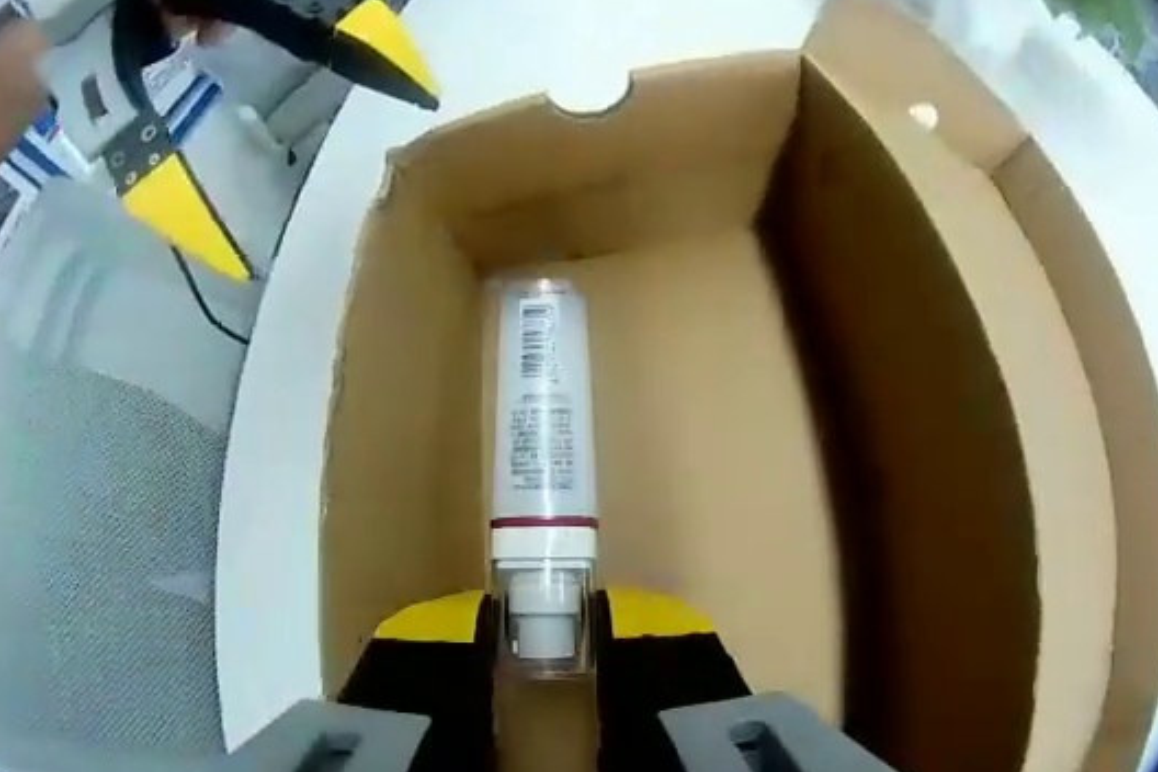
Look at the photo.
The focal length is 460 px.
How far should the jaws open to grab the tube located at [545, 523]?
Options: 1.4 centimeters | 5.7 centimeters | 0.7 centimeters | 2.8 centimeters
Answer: 2.8 centimeters
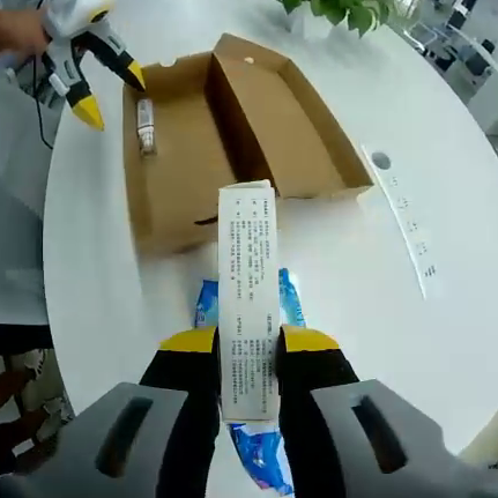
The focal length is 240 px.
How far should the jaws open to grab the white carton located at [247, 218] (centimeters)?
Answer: 2.6 centimeters
